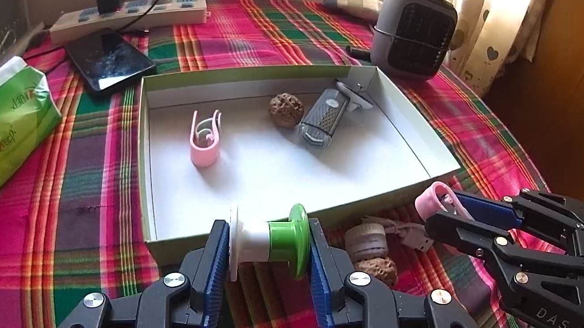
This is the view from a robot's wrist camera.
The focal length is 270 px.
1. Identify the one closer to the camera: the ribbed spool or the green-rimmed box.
the ribbed spool
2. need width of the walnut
29 mm
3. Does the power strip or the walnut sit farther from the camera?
the power strip
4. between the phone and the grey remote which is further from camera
the phone
